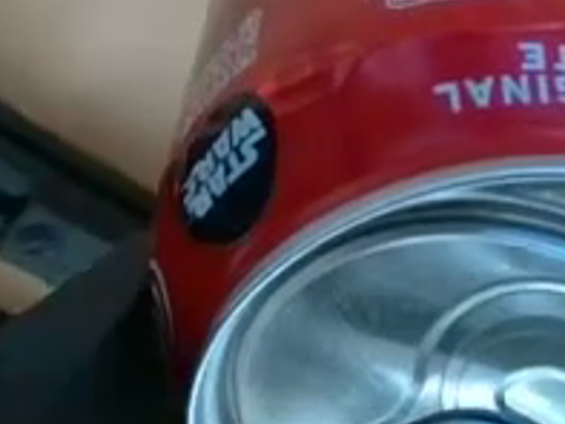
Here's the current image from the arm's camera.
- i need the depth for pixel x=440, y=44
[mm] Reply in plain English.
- Pixel x=440, y=44 sits 75 mm from the camera.
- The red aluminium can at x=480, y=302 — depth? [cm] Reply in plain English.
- The estimated depth of the red aluminium can at x=480, y=302 from the camera is 7.4 cm.
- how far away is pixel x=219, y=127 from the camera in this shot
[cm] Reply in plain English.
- The distance between the lens and pixel x=219, y=127 is 8.2 cm.
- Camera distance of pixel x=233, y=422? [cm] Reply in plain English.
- The camera sees pixel x=233, y=422 at a depth of 8.1 cm.
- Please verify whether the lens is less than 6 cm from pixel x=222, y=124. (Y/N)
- N.
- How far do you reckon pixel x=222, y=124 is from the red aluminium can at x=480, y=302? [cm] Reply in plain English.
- The distance separating pixel x=222, y=124 and the red aluminium can at x=480, y=302 is roughly 2.7 cm.
